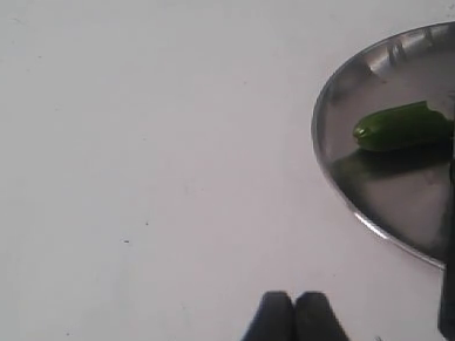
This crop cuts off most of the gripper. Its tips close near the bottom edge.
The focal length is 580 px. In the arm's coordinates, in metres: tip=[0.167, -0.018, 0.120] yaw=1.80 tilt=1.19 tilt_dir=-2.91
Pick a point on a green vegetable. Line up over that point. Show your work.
Green vegetable: pixel (412, 124)
Where the gripper would land: below the image
Error right in the image ≈ 0.072 m
Error up in the image ≈ 0.211 m
Image right, in the arm's axes = (cos(yaw), sin(yaw)) = (cos(1.80), sin(1.80)) = (-0.227, 0.974)
Image up, in the arm's axes = (-sin(yaw), cos(yaw)) = (-0.974, -0.227)
Move = error right × image right + error up × image up = 0.072 × (-0.227, 0.974) + 0.211 × (-0.974, -0.227) = (-0.222, 0.022) m
Goal = tip + move = (0.167, -0.018) + (-0.222, 0.022) = (-0.055, 0.004) m
Length of the move = √((-0.222)² + 0.022²) = 0.223 m
Lined up before moving (within 0.02 m)? 0.223 ≥ 0.02, so no
